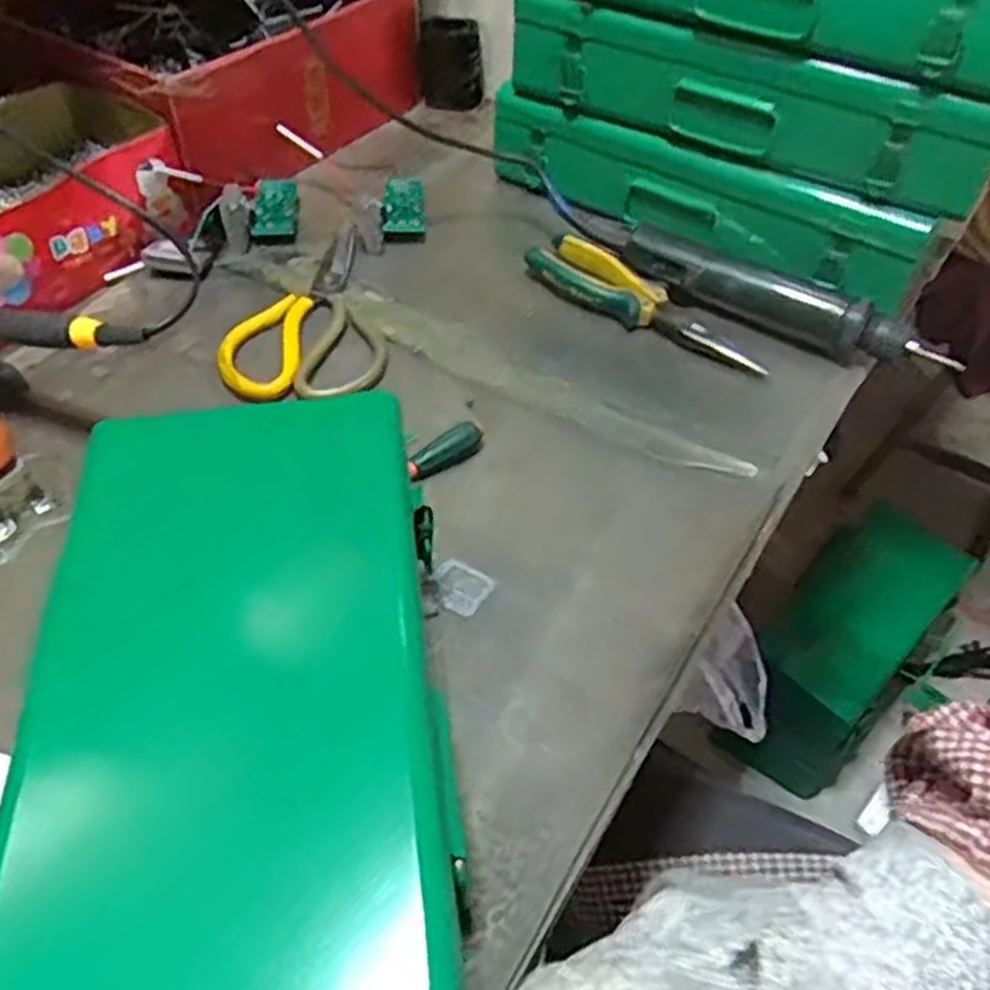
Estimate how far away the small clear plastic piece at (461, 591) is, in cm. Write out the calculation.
Edge pixels: (435, 569), (488, 597)
Actual size parallel to the image plane ≈ 3.3 cm
Size in the image = sqrt((488 - 435)^2 + (597 - 569)^2) = 60 px
Focal length ≈ 840 px
Depth = focal length * actual size / size in the image = 840 * 3.3 / 60 = 46.2 cm
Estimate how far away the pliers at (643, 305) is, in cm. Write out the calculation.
Edge pixels: (526, 252), (768, 372)
Actual size parallel to the image plane ≈ 20.1 cm
Size in the image = sqrt((768 - 526)^2 + (372 - 252)^2) = 270 px
Depth = focal length * actual size / size in the image = 840 * 20.1 / 270 = 62.5 cm
